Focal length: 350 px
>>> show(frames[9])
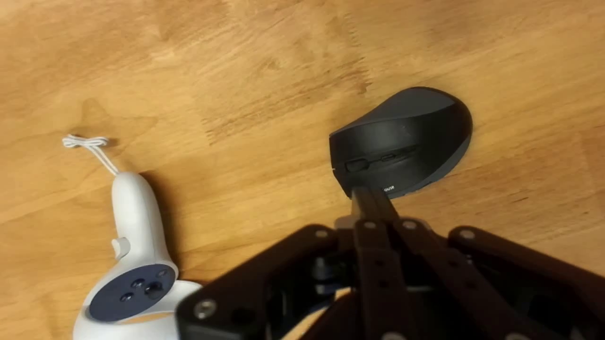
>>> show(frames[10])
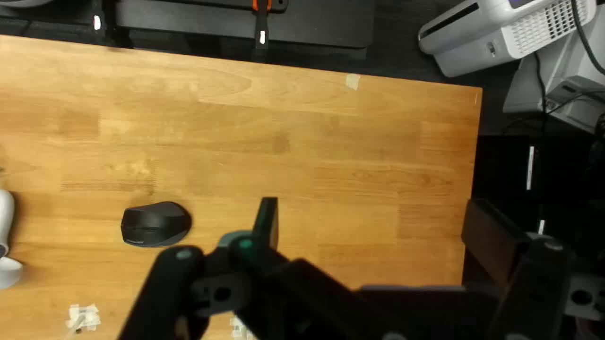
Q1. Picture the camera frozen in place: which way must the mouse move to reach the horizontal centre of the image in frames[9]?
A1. left

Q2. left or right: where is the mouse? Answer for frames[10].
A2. left

